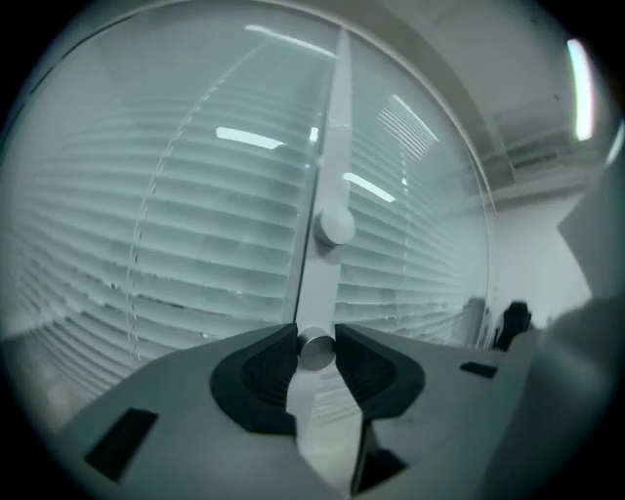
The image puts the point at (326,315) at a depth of 11.0 centimetres.
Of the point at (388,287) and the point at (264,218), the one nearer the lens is the point at (264,218).
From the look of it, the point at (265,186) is 13.9 centimetres from the camera.
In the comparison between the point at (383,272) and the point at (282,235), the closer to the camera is the point at (282,235).
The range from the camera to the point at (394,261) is 20.7 centimetres.
